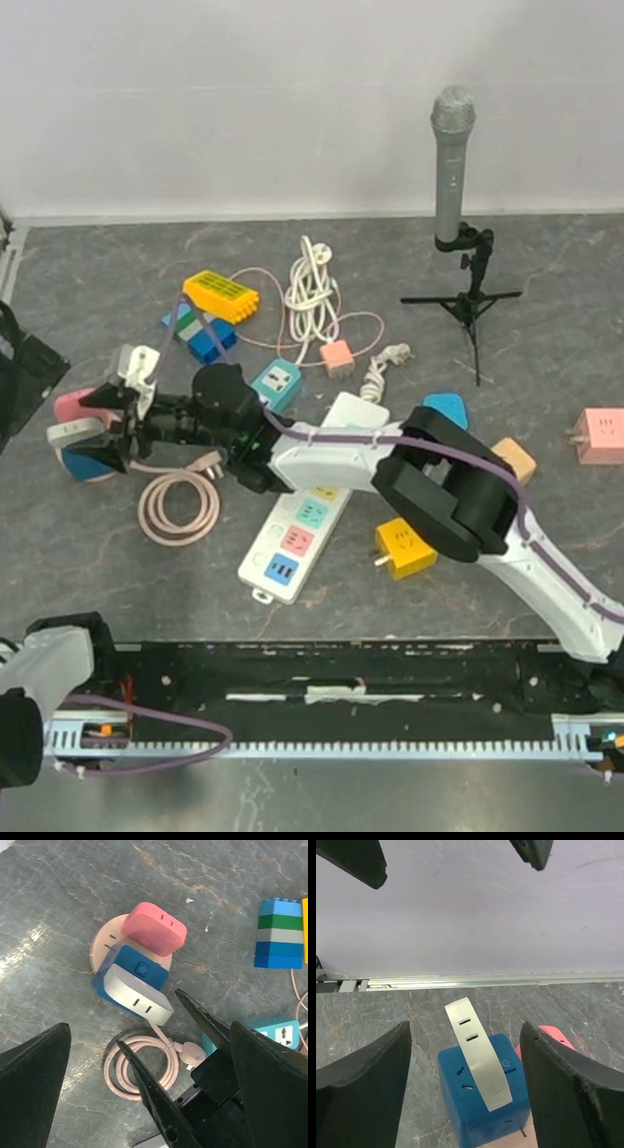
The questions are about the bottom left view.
Tell me how far into the scene the pink cube at x=154, y=927 sits, measured from the camera.
(A) 297 millimetres
(B) 615 millimetres
A
Is it the case that the blue socket at x=138, y=968 lies farther from the camera than the teal socket at x=284, y=1030?
(A) Yes
(B) No
B
Please compute the straight-line distance between pixel x=64, y=1004 and pixel x=24, y=1106.
(A) 268 millimetres
(B) 574 millimetres
A
Next: depth of pixel x=64, y=1004 minus depth of the white plug at x=138, y=990.
(A) 120 millimetres
(B) 210 millimetres
A
